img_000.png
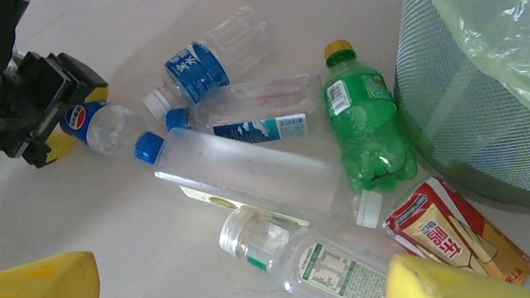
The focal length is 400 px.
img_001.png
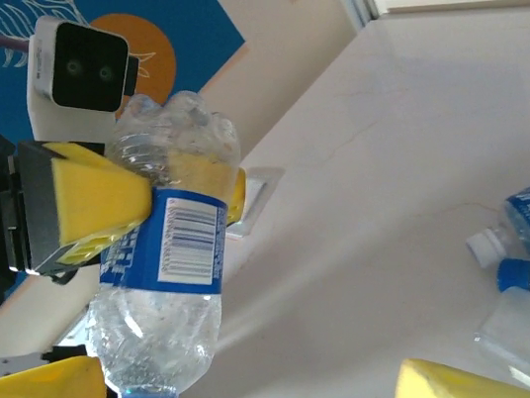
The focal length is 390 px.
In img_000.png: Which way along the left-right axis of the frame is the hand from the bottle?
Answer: Left.
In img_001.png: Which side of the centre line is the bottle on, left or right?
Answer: Left.
